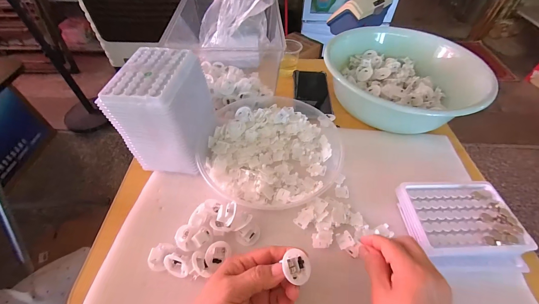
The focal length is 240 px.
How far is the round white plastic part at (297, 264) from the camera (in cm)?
25.0
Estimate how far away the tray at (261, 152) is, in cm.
40.7
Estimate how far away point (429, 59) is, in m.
0.440
